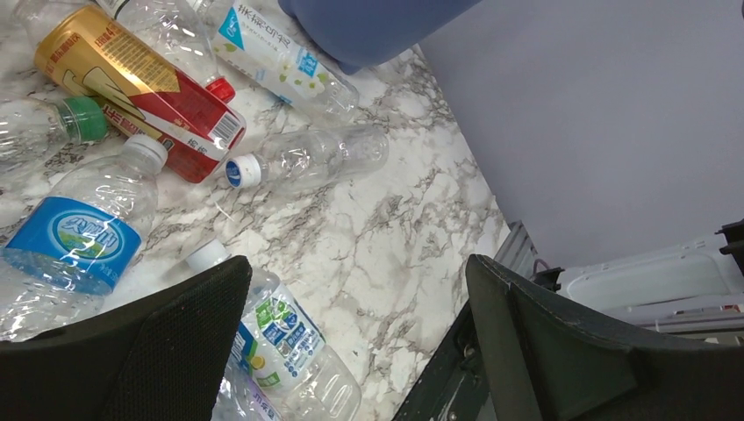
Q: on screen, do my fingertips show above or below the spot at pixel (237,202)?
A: Below
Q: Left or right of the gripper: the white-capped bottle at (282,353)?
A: Left
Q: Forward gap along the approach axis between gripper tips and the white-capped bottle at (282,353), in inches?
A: 1in
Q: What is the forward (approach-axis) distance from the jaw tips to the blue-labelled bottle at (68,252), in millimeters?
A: 48mm
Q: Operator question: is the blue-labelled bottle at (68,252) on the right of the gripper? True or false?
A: False
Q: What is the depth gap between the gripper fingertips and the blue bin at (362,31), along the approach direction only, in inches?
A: 16in
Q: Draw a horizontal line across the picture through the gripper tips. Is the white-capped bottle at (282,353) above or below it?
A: Below
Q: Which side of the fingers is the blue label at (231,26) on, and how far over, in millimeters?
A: 133mm to the left
